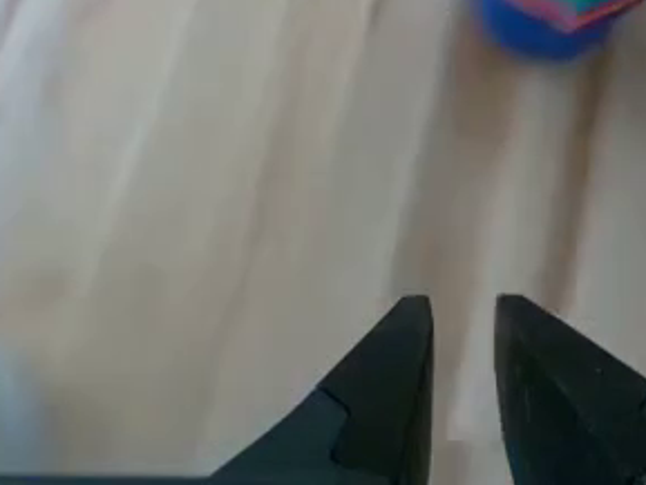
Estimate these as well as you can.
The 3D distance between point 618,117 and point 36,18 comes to 12.2 in.
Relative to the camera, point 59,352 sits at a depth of 13.9 in.
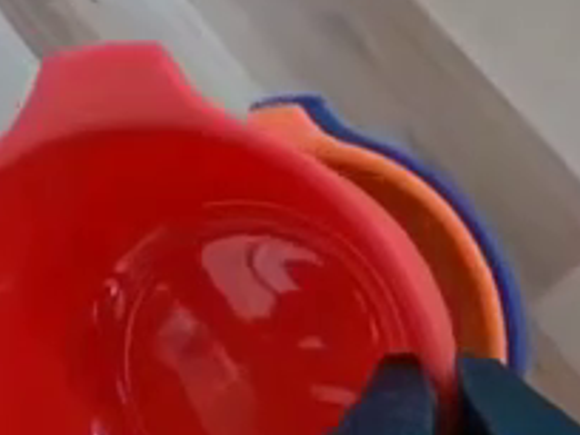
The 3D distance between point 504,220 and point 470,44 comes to 1.8 in.
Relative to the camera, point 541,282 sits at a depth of 8.5 in.
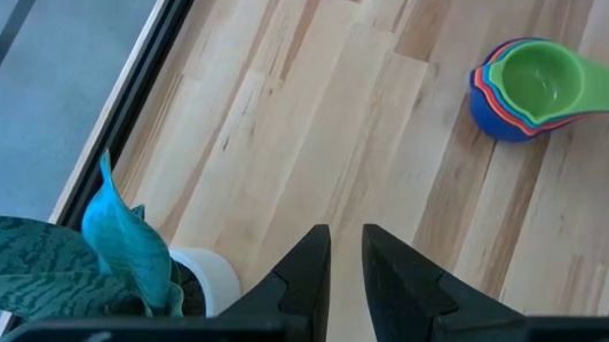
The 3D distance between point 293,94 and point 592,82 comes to 10.4 in.
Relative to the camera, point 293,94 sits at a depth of 15.6 in.
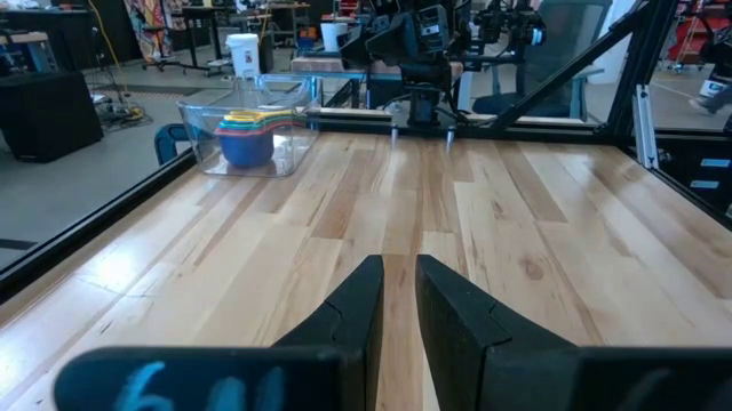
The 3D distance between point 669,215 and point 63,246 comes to 28.2 in.
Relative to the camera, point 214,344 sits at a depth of 11.4 in.
